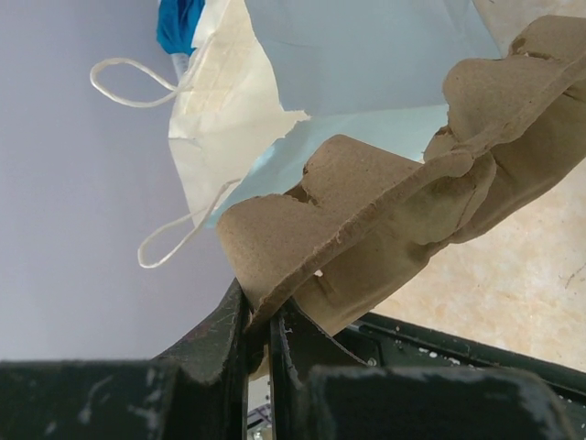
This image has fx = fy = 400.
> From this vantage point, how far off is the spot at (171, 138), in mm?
423 mm
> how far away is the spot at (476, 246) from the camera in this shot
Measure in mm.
453 mm
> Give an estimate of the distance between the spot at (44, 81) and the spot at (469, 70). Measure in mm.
803 mm
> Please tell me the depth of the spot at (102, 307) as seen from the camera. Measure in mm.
772 mm
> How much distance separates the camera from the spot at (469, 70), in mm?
152 mm
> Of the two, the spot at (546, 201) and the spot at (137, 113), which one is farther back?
the spot at (137, 113)
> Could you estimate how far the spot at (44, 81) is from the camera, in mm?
716 mm
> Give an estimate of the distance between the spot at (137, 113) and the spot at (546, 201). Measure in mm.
737 mm
